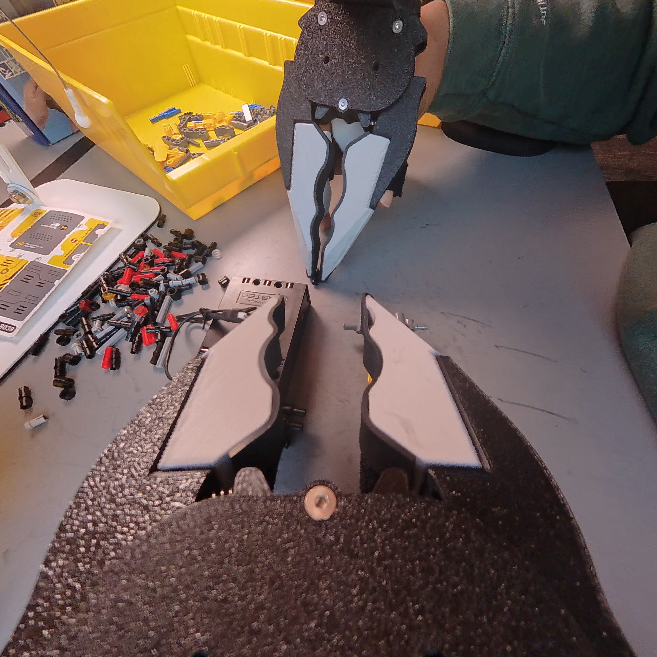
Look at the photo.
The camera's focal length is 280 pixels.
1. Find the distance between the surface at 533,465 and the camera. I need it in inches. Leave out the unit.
2.5
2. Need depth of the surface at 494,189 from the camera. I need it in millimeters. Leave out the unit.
267
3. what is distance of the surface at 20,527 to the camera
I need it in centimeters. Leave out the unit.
15.1
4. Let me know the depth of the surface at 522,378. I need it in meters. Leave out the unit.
0.175
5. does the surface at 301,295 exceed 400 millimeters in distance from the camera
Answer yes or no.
no
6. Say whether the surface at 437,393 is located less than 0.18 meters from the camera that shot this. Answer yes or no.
yes
